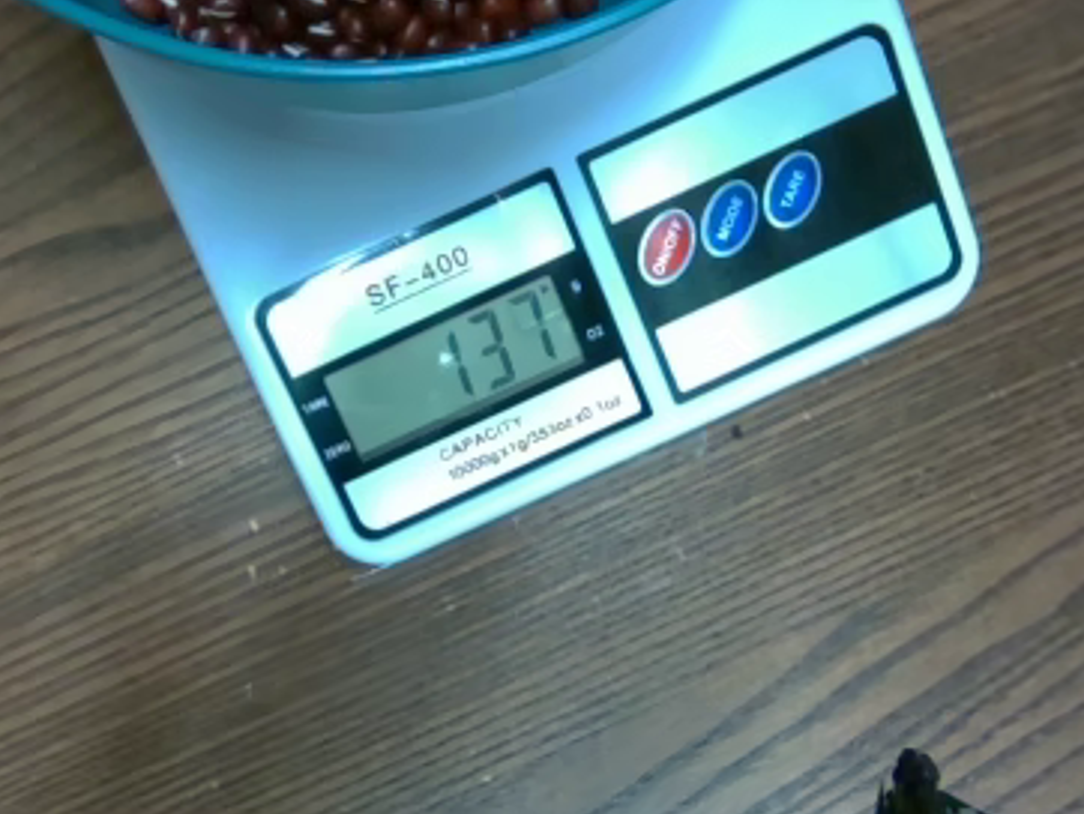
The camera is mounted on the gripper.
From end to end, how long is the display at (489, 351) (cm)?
Roughly 5.2 centimetres.
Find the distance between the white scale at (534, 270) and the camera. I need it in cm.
That's 20.3 centimetres.
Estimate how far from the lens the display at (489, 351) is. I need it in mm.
The depth is 205 millimetres.
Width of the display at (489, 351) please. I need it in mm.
It measures about 19 millimetres.
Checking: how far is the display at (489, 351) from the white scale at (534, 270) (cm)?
Just about 1.9 centimetres.
